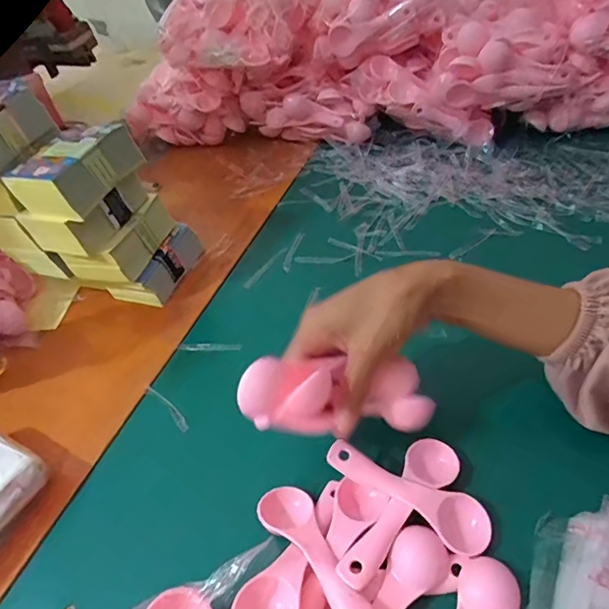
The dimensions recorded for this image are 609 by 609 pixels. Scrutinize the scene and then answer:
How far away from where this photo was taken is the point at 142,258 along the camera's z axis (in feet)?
1.52

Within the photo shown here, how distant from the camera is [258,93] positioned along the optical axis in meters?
0.64

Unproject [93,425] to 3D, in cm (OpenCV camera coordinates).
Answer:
(-17.7, 10.2, 40.2)

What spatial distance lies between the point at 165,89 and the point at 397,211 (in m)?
0.40

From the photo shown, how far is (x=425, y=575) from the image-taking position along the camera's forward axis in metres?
0.27

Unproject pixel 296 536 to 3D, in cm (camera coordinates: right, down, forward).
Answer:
(-0.5, 14.6, 28.7)

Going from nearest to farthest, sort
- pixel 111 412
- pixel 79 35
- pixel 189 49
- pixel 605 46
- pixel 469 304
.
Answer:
pixel 469 304 → pixel 111 412 → pixel 605 46 → pixel 189 49 → pixel 79 35

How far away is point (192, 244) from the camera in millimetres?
515

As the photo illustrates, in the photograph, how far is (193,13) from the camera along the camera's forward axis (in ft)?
1.87

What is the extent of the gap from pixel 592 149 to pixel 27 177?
592 mm

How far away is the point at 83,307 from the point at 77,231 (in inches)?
4.47

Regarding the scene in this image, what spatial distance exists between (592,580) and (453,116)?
52.0 centimetres

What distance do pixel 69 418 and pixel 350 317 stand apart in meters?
0.28

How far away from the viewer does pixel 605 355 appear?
0.26 m

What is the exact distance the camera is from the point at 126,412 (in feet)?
1.33

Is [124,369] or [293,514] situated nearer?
[293,514]

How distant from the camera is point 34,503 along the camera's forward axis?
366 mm

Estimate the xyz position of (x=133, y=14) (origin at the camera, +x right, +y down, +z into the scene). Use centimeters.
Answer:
(-53.2, -91.2, 147.9)

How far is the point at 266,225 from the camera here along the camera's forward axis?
1.752 feet

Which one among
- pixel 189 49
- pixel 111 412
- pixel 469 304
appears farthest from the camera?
pixel 189 49

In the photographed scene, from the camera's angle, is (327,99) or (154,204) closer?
(154,204)

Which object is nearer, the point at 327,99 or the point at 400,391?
the point at 400,391

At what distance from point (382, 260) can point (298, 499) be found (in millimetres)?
263
